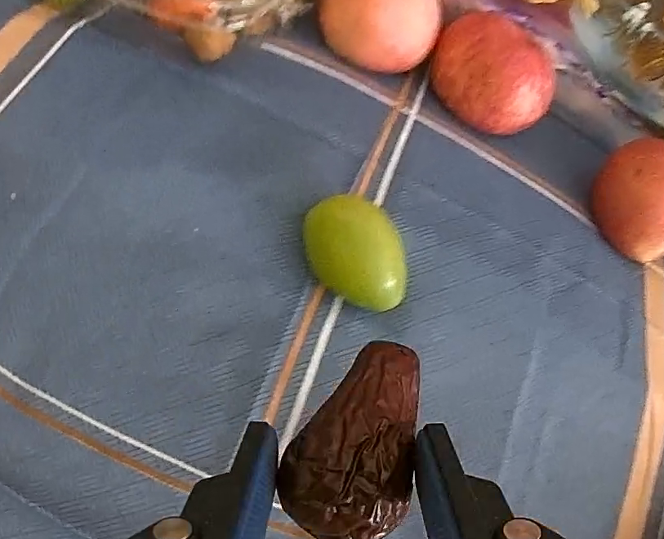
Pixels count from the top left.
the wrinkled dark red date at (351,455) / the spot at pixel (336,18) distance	24.3 centimetres
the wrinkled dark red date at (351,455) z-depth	11.3 centimetres
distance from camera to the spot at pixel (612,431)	23.8 centimetres
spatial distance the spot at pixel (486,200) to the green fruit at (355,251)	10.8 centimetres
